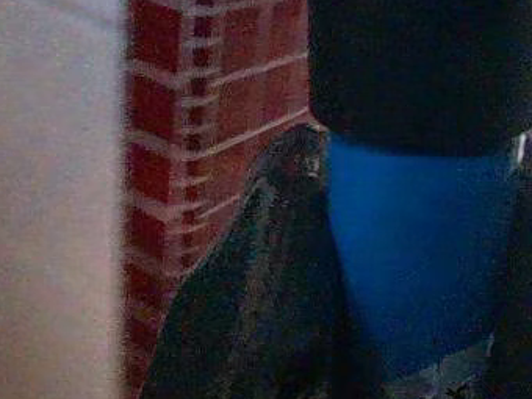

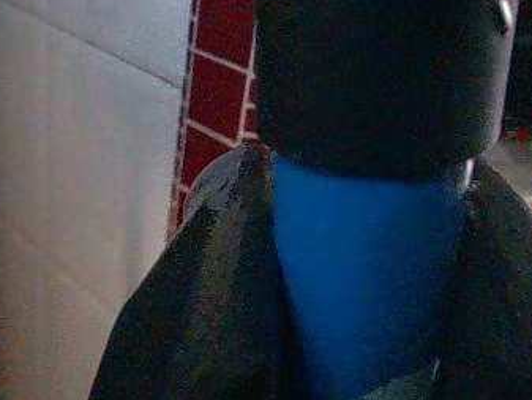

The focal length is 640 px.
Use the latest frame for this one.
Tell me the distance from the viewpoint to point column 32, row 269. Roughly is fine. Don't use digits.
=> sixty-six centimetres
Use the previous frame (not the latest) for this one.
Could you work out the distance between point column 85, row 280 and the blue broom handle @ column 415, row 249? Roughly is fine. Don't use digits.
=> fifty-three centimetres
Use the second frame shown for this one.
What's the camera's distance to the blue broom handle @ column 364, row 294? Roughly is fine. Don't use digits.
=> seven centimetres
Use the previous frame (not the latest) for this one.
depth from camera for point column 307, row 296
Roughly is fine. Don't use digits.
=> six centimetres
